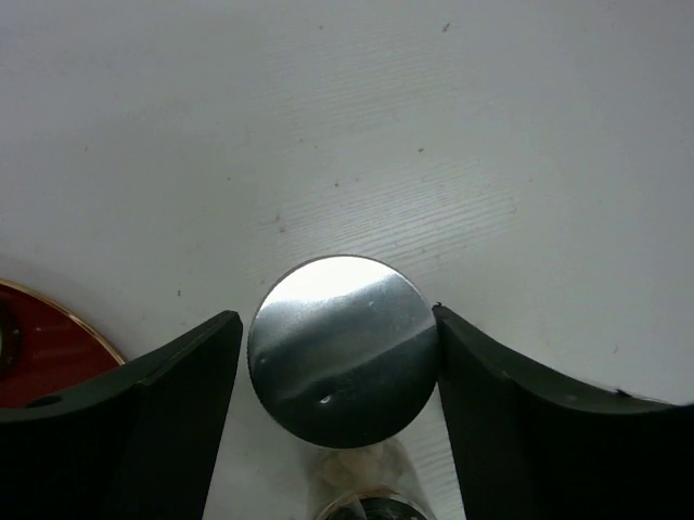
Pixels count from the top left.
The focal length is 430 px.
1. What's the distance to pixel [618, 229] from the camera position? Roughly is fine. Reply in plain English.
29 cm from the camera.
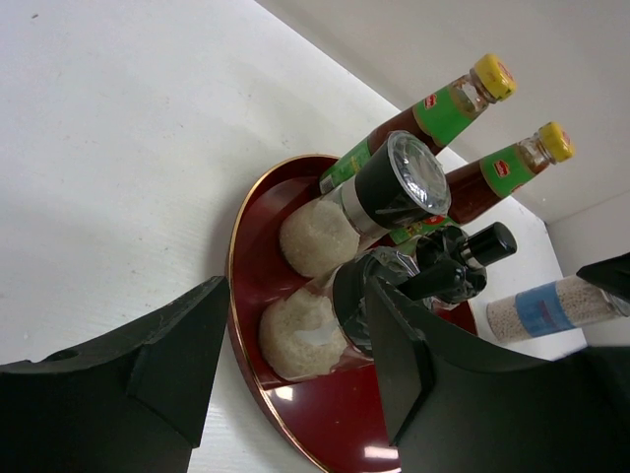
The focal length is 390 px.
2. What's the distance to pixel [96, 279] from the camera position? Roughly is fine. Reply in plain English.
23 cm from the camera.
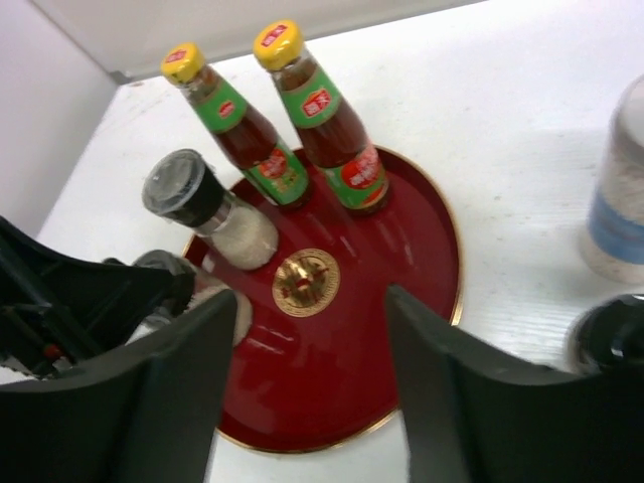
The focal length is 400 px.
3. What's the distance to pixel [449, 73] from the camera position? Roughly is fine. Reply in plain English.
43 cm from the camera.
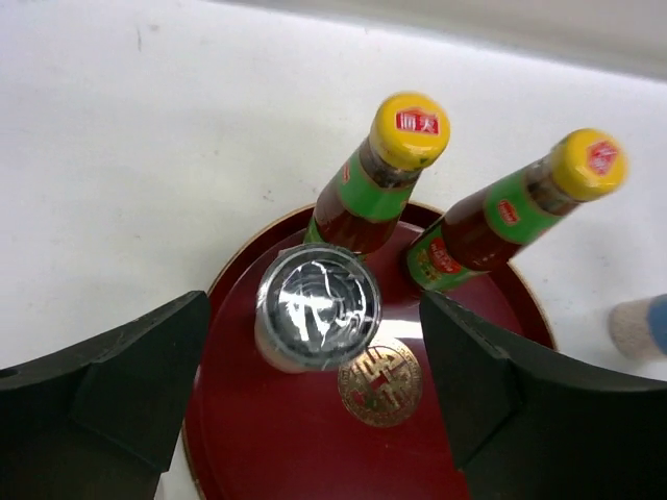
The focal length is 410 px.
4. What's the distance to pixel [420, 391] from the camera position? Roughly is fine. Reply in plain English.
33 cm from the camera.
